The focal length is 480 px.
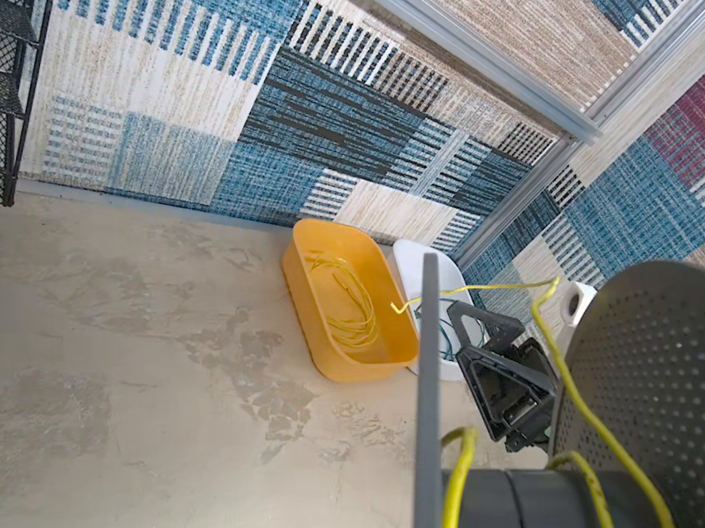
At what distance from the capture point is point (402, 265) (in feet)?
2.83

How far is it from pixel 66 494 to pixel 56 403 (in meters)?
0.08

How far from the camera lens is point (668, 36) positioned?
0.76 m

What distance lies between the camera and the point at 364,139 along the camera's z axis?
0.77 meters

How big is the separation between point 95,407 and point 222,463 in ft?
0.42

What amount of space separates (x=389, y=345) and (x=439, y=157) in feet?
1.07

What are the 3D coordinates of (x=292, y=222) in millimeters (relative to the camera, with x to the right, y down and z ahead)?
(-95, -63, 855)

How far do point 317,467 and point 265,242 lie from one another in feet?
1.11

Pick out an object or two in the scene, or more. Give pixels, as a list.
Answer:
- orange bin [307, 268]
- yellow cable [616, 449]

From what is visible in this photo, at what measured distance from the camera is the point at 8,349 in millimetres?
498

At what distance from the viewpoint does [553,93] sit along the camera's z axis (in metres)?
0.73

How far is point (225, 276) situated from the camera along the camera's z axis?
2.258 ft

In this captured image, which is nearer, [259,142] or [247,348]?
[247,348]

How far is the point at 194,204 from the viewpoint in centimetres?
76.2

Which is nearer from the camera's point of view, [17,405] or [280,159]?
[17,405]

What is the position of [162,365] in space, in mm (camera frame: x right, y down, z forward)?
(-203, 108, 561)

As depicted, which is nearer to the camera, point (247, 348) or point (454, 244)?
point (247, 348)

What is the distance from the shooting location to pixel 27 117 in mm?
567
